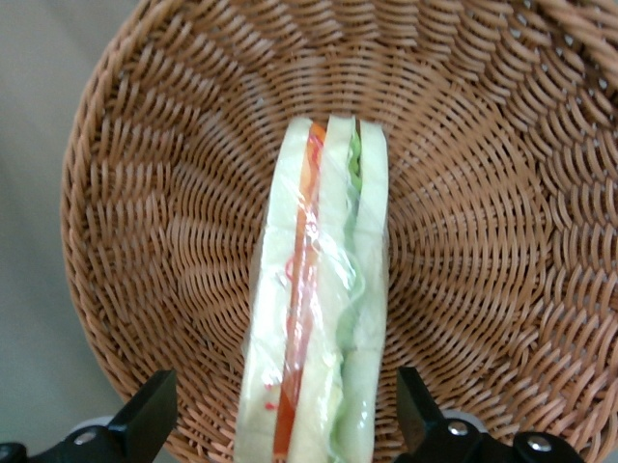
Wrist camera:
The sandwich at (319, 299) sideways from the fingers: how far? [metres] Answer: right by 0.015
